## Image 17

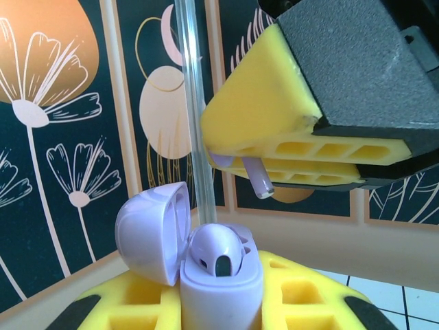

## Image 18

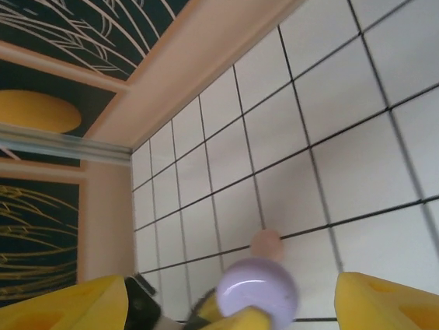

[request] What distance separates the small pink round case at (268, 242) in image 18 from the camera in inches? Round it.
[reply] From the lens, the small pink round case at (268, 242) in image 18 is about 15 inches away.
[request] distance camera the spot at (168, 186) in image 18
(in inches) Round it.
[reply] From where the picture was taken, the spot at (168, 186) in image 18 is about 25 inches away.
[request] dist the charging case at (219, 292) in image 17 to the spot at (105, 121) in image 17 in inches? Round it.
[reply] The distance of the charging case at (219, 292) in image 17 from the spot at (105, 121) in image 17 is about 23 inches.
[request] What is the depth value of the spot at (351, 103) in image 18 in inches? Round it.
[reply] Measured from the camera, the spot at (351, 103) in image 18 is 14 inches away.
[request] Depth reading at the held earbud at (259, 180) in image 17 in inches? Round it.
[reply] The depth of the held earbud at (259, 180) in image 17 is 4 inches.
